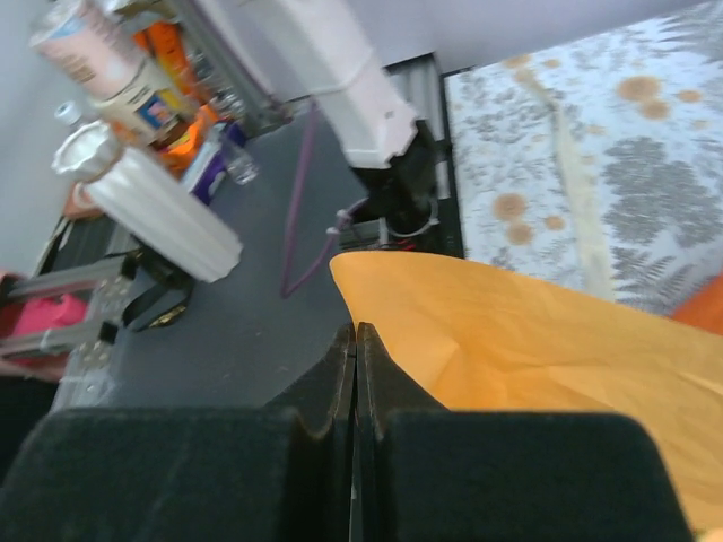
the dark grey floor at pixel (227, 339) / the white ribbed cylinder at pixel (158, 220) distance (mm)	171
the white ribbed cylinder at pixel (158, 220) camera distance (mm)	518
closest to lens, point (247, 130) or the dark grey floor at pixel (227, 339)	dark grey floor at pixel (227, 339)
point (464, 31) depth estimate (mm)	652
